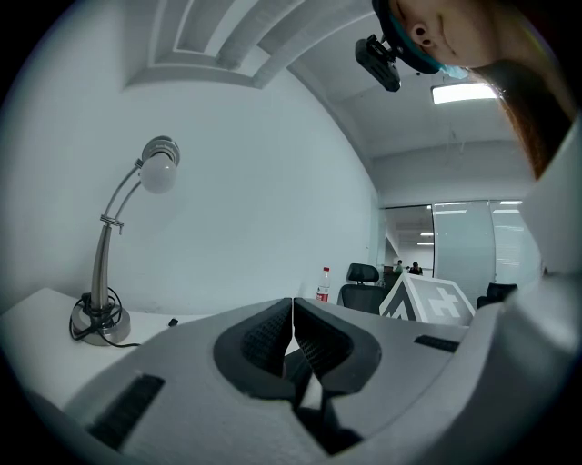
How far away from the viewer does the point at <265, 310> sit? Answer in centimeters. Around 8.0 cm
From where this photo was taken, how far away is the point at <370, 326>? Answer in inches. Around 2.1 in
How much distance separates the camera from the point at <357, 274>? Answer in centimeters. Around 120.3 cm
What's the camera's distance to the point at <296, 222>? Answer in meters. Around 0.721 m
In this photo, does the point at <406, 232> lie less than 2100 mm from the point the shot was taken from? No
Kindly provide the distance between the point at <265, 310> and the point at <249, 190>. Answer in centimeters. Around 52.9 cm
